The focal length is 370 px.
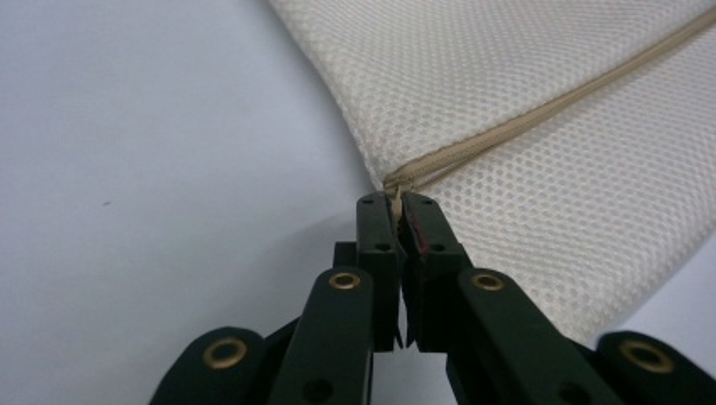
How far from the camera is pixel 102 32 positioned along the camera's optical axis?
14.7cm

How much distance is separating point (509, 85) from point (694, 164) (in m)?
0.094

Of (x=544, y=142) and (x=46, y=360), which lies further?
(x=544, y=142)

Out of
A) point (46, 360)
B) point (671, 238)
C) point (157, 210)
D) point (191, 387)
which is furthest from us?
point (671, 238)

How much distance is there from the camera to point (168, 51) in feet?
0.490

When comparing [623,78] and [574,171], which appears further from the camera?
[623,78]

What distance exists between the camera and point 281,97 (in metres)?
0.150

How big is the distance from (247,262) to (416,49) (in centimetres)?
11.9

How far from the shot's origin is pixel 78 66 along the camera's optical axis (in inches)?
5.39

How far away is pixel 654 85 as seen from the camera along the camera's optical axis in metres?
0.183

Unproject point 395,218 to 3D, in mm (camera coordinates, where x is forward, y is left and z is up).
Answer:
(103, -11, -4)

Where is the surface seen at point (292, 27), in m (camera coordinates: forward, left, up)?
(0.154, 0.028, 0.074)

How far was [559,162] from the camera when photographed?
0.147 metres

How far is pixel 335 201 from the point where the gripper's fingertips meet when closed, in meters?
0.027

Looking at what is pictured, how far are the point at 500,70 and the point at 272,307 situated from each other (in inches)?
5.42

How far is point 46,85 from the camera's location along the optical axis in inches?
5.12

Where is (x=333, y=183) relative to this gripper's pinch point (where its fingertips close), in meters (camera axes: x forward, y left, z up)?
(0.022, 0.019, 0.015)

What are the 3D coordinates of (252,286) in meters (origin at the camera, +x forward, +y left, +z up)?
(0.112, 0.032, -0.025)

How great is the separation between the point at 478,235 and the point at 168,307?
96 millimetres

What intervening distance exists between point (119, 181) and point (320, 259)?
70 millimetres

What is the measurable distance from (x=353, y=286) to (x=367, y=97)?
0.284 ft

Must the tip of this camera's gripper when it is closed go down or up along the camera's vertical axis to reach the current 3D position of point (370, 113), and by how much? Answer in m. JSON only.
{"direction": "up", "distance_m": 0.039}

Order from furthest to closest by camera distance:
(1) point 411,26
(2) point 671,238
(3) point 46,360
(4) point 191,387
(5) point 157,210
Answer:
(1) point 411,26 > (2) point 671,238 > (5) point 157,210 > (3) point 46,360 > (4) point 191,387

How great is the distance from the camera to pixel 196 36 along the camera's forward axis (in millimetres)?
157

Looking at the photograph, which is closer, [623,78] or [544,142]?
[544,142]

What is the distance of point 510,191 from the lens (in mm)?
130

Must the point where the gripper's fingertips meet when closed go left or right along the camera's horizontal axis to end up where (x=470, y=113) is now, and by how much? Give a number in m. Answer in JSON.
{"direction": "right", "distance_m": 0.033}
